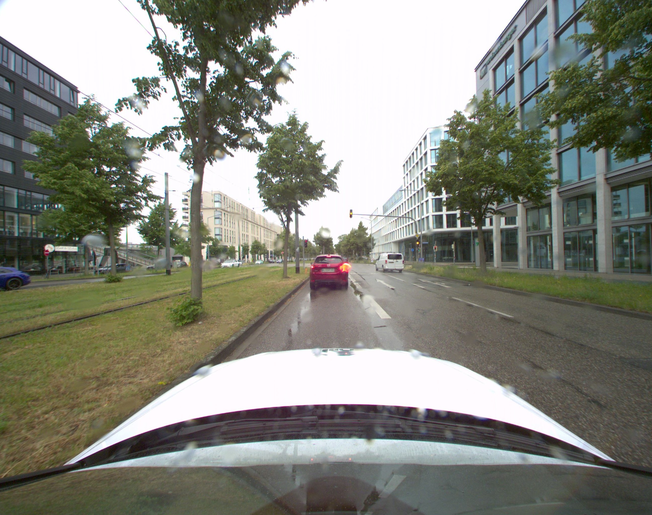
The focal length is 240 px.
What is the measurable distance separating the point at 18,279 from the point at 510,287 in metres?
27.1

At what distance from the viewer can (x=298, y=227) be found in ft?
66.8

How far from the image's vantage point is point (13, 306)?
7899 mm

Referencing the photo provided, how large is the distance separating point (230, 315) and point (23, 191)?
45.3 metres

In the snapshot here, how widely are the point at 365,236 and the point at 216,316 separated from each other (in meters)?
66.7

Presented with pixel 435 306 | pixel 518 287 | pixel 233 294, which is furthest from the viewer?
pixel 518 287

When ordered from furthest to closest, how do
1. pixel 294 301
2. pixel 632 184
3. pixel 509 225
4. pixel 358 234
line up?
pixel 358 234, pixel 509 225, pixel 632 184, pixel 294 301

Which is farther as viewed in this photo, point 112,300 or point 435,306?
point 112,300

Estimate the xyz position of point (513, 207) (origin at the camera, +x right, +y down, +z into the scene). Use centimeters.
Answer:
(2065, -540, 2755)

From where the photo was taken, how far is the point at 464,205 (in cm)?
1855

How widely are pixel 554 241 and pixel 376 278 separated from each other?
60.3 ft

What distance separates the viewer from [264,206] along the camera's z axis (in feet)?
57.3

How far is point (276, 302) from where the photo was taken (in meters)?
7.42

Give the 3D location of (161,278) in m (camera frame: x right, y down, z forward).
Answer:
(-12.87, 1.70, 18.55)

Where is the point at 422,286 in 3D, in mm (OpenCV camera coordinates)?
(4715, 1512, 12454)

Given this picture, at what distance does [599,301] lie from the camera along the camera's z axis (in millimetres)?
7091

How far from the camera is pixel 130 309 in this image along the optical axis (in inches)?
284

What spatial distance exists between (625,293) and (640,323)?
14.4ft

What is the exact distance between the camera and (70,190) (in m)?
12.9

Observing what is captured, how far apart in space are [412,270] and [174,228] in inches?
1314

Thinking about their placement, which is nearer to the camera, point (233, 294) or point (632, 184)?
point (233, 294)

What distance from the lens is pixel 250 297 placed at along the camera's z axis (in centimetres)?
847
